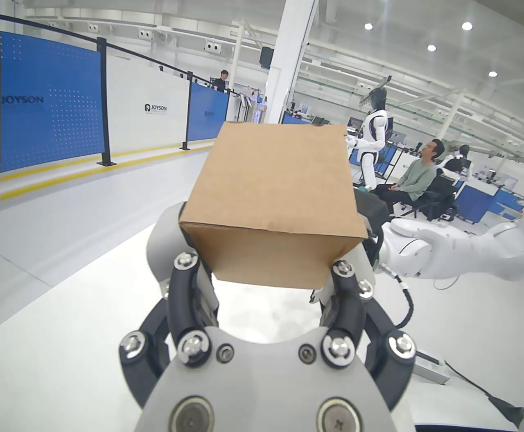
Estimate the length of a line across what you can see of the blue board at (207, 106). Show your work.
Actual size ≈ 85.1 cm
Endpoints: (206, 139), (209, 88)
Size in the image = √((209 - 206)² + (139 - 88)²) = 51 px
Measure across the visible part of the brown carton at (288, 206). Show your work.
Actual size ≈ 7.5 cm
Endpoints: (187, 203), (355, 208)
Size in the image = √((355 - 187)² + (208 - 203)²) = 168 px
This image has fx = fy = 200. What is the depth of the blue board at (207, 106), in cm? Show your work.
Distance from the camera = focal length · actual size / size in the image = 200 · 85.1 / 51 = 333.7 cm
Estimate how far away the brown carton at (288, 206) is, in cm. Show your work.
Distance from the camera = focal length · actual size / size in the image = 200 · 7.5 / 168 = 8.9 cm
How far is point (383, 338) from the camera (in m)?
0.072
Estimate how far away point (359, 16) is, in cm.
399.9
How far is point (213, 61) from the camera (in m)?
4.356
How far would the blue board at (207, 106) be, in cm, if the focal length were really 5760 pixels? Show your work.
Distance from the camera = focal length · actual size / size in the image = 5760 · 85.1 / 51 = 9611.3 cm
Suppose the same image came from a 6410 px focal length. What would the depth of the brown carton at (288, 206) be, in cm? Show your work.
Distance from the camera = focal length · actual size / size in the image = 6410 · 7.5 / 168 = 286.2 cm
